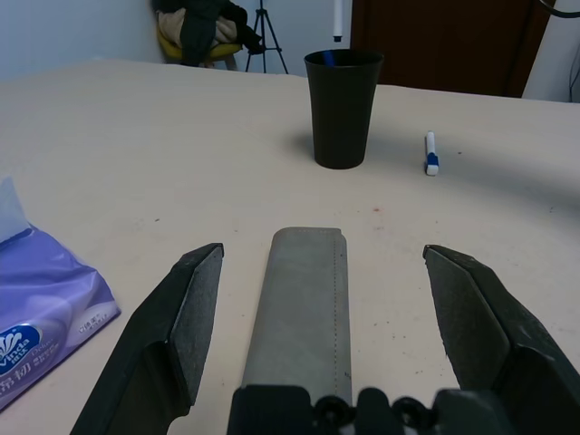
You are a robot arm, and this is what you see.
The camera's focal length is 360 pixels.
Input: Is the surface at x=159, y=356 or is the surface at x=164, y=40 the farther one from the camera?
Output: That would be the surface at x=164, y=40.
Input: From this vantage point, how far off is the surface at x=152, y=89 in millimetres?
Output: I'd say 701 millimetres.
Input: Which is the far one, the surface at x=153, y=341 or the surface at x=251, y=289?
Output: It's the surface at x=251, y=289.
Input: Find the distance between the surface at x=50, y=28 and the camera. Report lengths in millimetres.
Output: Maybe 1219 millimetres.
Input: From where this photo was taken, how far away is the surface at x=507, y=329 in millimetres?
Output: About 75 millimetres.
